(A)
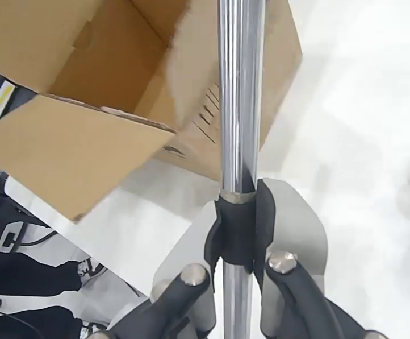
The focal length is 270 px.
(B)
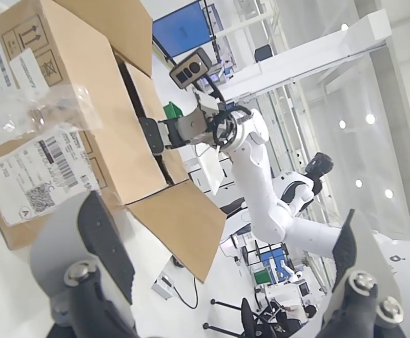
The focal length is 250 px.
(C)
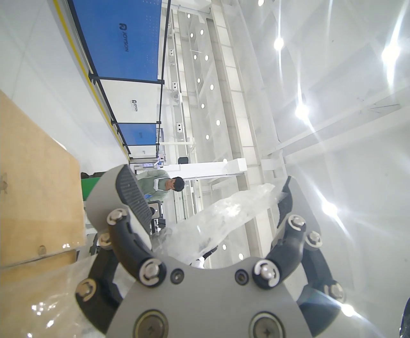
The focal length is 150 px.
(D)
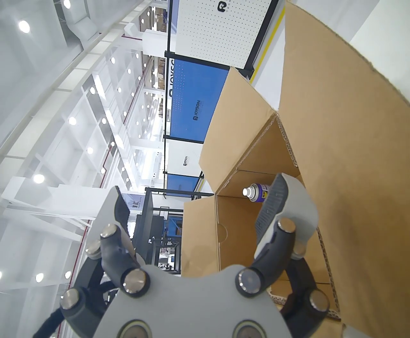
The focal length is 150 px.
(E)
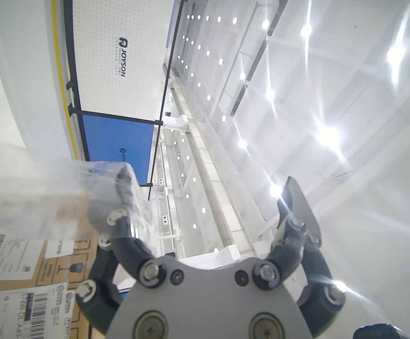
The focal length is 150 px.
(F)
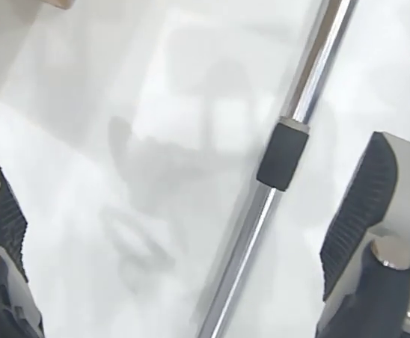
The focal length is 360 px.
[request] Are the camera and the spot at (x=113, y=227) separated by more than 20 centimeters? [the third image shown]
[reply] No
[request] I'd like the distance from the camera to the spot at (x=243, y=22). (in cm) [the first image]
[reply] 9.7 centimeters
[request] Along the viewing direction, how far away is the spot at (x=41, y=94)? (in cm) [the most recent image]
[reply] 23.0 centimeters
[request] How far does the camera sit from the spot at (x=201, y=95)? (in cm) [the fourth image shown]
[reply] 213.5 centimeters
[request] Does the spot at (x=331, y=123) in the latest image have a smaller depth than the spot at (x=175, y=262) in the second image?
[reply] Yes
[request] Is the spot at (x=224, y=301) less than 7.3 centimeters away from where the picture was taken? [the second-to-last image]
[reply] Yes
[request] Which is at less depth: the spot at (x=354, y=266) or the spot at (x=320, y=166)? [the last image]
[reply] The spot at (x=354, y=266)
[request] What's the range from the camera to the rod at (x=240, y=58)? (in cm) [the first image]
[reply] 10.1 centimeters
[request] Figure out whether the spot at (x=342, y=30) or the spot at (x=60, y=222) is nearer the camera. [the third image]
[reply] The spot at (x=60, y=222)
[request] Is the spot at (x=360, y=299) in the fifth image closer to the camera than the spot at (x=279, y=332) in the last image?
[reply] No
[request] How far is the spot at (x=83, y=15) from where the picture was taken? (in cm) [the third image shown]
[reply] 151.4 centimeters
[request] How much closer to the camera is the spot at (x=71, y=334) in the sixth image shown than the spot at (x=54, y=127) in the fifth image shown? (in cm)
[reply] 128.0 centimeters
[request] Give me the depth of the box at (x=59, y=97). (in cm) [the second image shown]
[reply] 26.3 centimeters
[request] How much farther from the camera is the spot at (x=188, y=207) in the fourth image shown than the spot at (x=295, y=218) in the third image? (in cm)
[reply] 40.7 centimeters
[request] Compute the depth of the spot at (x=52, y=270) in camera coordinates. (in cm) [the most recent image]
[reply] 24.4 centimeters
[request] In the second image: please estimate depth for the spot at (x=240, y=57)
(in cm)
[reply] 574.7 centimeters
